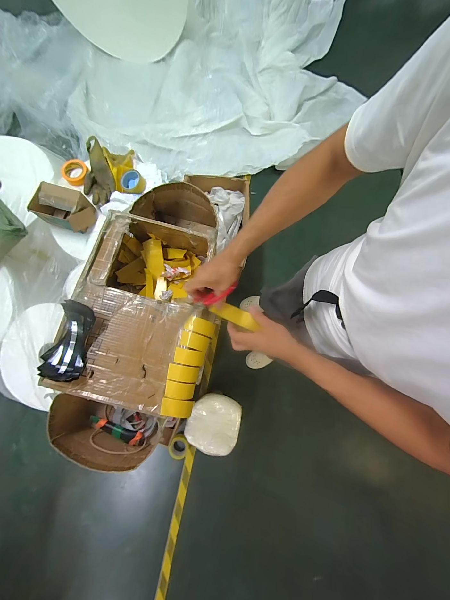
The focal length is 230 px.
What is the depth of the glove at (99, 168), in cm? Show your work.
Edges: (97, 139), (93, 204)
True size ≈ 28.1 cm
Size in the image = √((97 - 93)² + (204 - 139)²) = 65 px
Distance from the camera = focal length × true size / size in the image = 230 × 28.1 / 65 = 99.4 cm
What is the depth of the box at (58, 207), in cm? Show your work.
Edges: (31, 198), (96, 221)
True size ≈ 27.5 cm
Size in the image = √((96 - 31)² + (221 - 198)²) = 69 px
Distance from the camera = focal length × true size / size in the image = 230 × 27.5 / 69 = 91.7 cm
